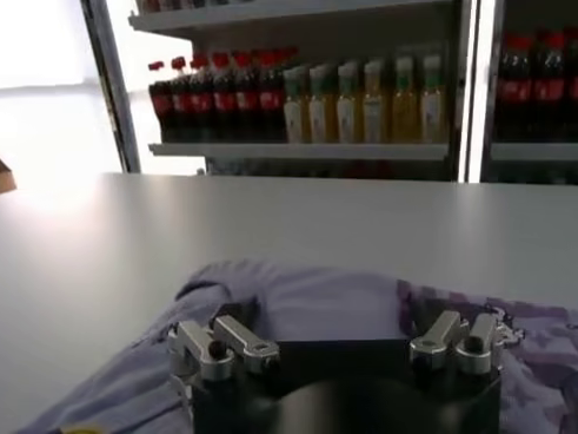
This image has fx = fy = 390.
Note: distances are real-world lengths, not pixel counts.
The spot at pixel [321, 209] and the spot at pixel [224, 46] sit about 1.192 m from each other.
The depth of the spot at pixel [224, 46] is 1.422 m.
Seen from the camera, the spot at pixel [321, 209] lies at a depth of 0.425 m.
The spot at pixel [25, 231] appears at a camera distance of 0.459 m.
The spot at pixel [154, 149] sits 1.274 m from the camera.
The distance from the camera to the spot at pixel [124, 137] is 1.205 m.
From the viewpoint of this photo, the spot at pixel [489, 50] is 0.752 m away.
